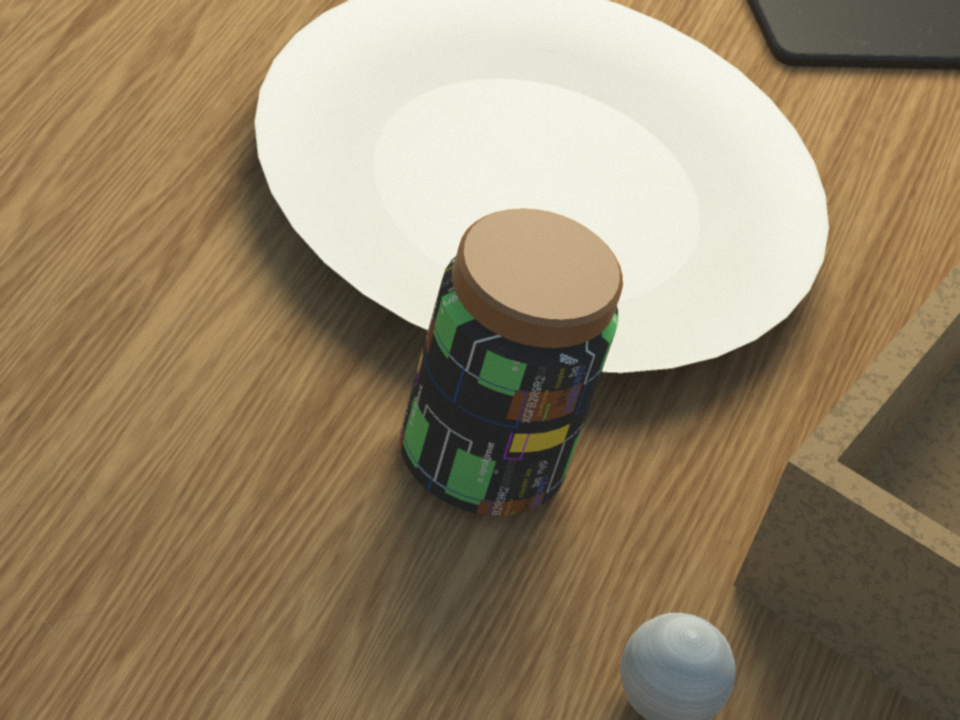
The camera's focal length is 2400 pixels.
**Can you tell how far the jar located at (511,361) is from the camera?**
approximately 88.8 cm

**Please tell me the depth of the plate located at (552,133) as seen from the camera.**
approximately 112.6 cm

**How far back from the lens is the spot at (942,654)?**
approximately 91.2 cm

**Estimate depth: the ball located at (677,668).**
approximately 87.1 cm

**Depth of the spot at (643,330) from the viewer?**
approximately 103.3 cm

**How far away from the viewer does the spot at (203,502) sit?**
approximately 93.0 cm

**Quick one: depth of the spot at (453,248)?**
approximately 105.6 cm

